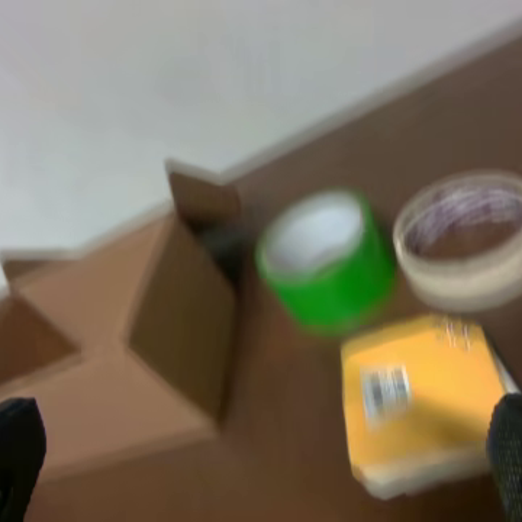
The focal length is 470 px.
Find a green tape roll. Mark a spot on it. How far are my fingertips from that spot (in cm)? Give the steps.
Where the fingertips would meet: at (261, 431), depth: about 9.5 cm
Green tape roll: at (326, 267), depth: about 29.6 cm
Forward = object depth - fingertip depth = 29.6 - 9.5 = 20.1 cm
Right of the fingertips: about 4.1 cm
Down from the fingertips: about -2.9 cm
Total distance = sqrt(forward^2 + right^2 + down^2) = sqrt(20.1^2 + 4.1^2 + (-2.9)^2) = 20.7 cm
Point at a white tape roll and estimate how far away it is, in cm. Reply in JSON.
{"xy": [485, 197], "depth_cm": 32.2}
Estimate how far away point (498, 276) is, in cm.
26.9
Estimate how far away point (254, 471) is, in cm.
27.1
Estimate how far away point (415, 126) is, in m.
0.466
